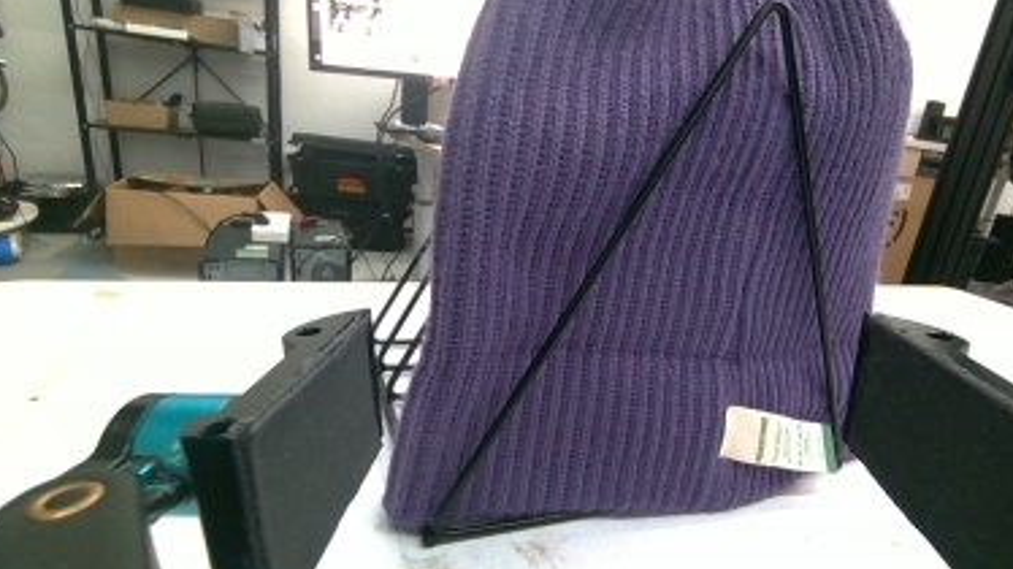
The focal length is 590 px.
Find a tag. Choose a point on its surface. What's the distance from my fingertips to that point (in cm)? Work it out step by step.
Where the fingertips would meet: pixel (605, 352), depth ≈ 11.4 cm
Tag: pixel (778, 440), depth ≈ 23.6 cm
Forward = object depth - fingertip depth = 23.6 - 11.4 = 12.2 cm
Right of the fingertips ≈ 8.0 cm
Down from the fingertips ≈ 4.4 cm
Total distance = √(forward² + right² + down²) = √(12.2² + 8.0² + 4.4²) = 15.2 cm
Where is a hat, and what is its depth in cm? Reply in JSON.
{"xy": [659, 245], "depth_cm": 19.6}
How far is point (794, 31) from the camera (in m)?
0.181
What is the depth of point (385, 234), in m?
2.789
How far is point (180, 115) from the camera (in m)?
2.653
